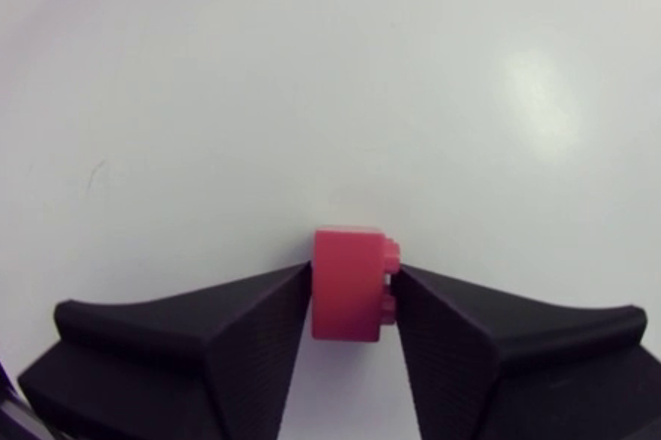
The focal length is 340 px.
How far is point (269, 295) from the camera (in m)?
0.07
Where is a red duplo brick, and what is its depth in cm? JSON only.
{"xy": [345, 292], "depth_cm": 9.4}
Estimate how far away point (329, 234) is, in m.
0.10
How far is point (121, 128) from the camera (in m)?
0.13
